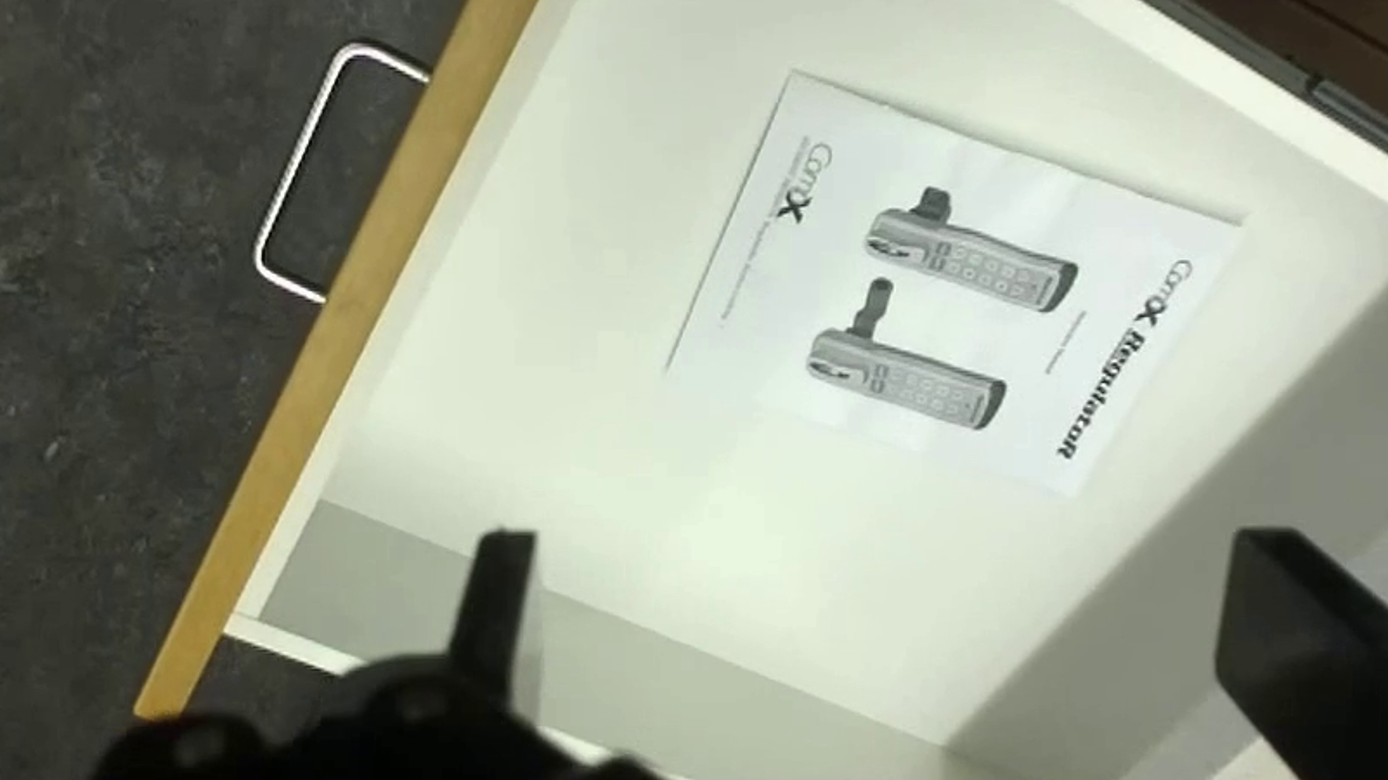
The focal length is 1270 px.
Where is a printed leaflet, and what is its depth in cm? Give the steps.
Position in the image: (955, 288)
Endpoints: (721, 230), (1146, 379)
Size in pixels = √((1146 − 721)² + (379 − 230)²) = 450 px
Actual size ≈ 19.6 cm
Depth = focal length × actual size / size in pixels = 1270 × 19.6 / 450 = 55.3 cm
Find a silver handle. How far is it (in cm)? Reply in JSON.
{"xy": [288, 179], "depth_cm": 125.1}
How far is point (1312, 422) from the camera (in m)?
0.549
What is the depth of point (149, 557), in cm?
154.3
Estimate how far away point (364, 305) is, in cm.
42.4
